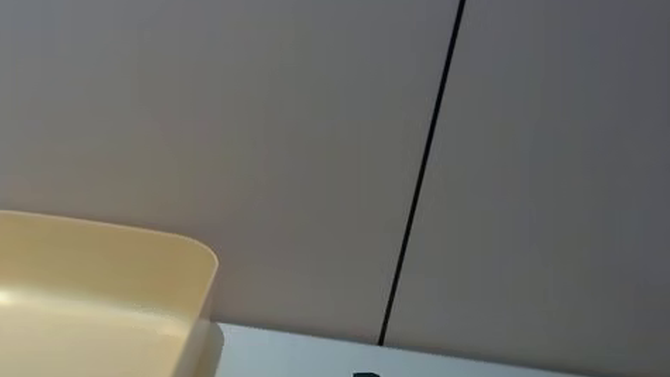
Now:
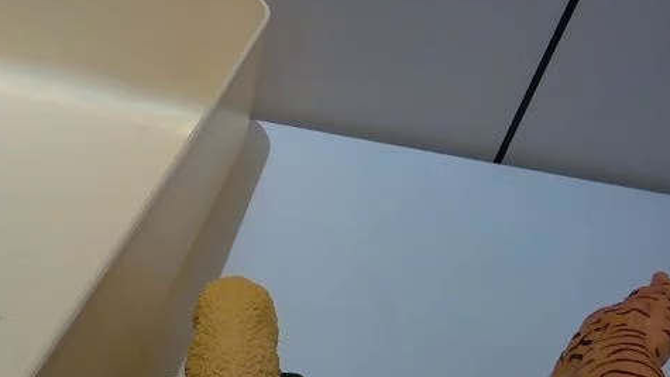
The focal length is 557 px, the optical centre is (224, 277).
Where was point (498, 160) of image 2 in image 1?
[380, 343]
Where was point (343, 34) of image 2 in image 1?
[269, 266]
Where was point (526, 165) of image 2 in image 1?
[403, 345]
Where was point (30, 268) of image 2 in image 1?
out of view
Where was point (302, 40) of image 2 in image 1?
[243, 269]
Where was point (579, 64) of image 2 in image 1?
[420, 281]
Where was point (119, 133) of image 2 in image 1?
[119, 336]
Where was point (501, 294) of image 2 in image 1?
out of view
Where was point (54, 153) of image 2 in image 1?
[75, 352]
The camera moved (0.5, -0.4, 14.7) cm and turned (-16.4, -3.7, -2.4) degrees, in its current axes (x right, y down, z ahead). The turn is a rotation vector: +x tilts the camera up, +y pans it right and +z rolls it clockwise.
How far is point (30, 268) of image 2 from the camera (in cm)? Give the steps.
Match in image 1: out of view, so can't triangulate
Depth by eye ≈ 25.8 cm
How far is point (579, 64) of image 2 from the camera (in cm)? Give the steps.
Match in image 1: (420, 281)
Lens distortion: small
With the camera's turn undone = (420, 281) rotated by (16.4, 3.7, 2.4) degrees = (473, 125)
Disparity in x = 473 - 579 = -106 px
Pixels from centre = 473 - 224 = 249 px
Depth = (focal length × move right - pixels from centre × move ahead) / disparity = (557 × 0.5 - 249 × 14.7) / (-106) = (278.5 - 3660.3) / (-106) = -3381.8 / (-106) = 31.9 cm
